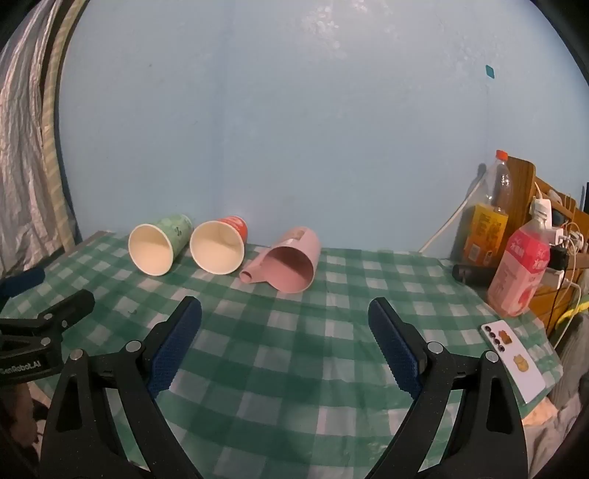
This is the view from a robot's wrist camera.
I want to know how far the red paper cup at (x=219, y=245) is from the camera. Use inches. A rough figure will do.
16 inches

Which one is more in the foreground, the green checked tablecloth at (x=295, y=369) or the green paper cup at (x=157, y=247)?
the green checked tablecloth

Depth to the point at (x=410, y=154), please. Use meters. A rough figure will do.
0.35 meters

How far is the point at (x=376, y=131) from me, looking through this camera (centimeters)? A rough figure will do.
35 centimeters

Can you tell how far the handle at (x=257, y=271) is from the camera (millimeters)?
321 millimeters

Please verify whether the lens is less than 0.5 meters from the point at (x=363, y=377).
yes

